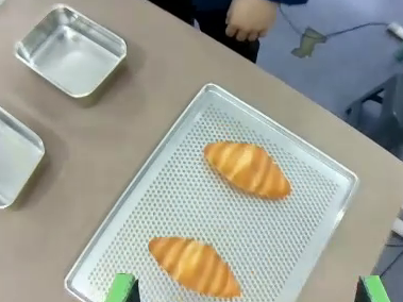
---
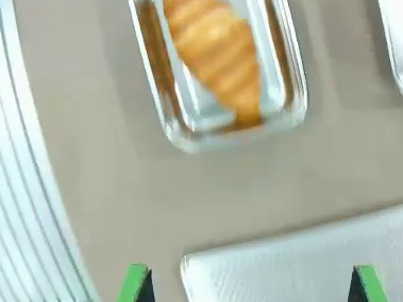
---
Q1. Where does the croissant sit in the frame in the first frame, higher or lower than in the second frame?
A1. lower

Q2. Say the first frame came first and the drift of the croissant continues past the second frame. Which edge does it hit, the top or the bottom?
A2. the top

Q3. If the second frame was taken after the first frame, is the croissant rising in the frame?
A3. yes

